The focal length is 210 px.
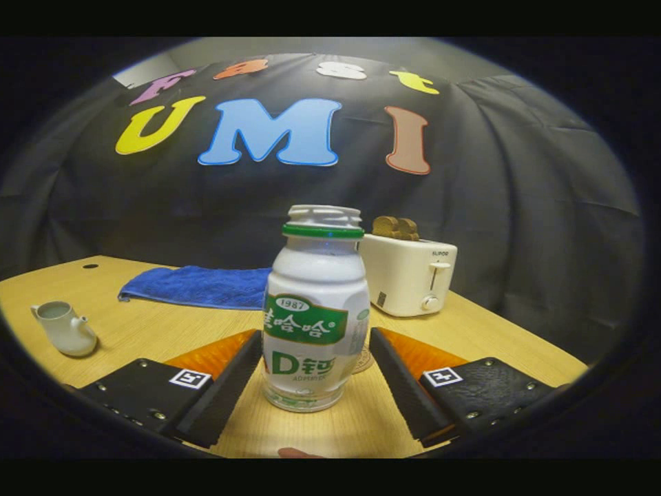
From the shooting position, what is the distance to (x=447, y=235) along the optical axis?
573mm

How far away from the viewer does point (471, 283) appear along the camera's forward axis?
56.3 centimetres

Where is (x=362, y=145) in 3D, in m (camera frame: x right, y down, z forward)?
(0.096, -0.310, 0.484)

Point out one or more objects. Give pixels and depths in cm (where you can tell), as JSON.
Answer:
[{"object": "white toaster", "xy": [407, 275], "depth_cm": 31.6}, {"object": "blue cloth", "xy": [197, 286], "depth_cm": 29.5}, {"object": "round coaster", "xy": [365, 359], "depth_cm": 21.2}, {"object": "wooden table", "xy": [149, 331], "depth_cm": 16.2}, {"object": "white teapot", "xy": [63, 331]}, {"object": "white water bottle", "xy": [315, 310]}]

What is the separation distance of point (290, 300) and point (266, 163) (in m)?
0.45

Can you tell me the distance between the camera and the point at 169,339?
0.539 feet

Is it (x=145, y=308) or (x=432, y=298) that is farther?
(x=432, y=298)

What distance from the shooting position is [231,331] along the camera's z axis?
0.22 meters

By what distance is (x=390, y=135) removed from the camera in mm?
492

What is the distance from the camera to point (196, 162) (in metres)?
0.40

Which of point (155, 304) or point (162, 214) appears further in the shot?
point (162, 214)

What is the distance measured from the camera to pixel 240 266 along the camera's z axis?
488 mm

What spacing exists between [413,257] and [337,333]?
0.25 m

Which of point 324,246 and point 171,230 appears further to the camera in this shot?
point 171,230

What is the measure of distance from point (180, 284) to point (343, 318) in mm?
323

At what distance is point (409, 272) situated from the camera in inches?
12.38

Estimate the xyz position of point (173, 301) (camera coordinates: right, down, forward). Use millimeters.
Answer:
(-252, 94, 253)

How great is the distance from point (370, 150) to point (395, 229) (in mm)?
266
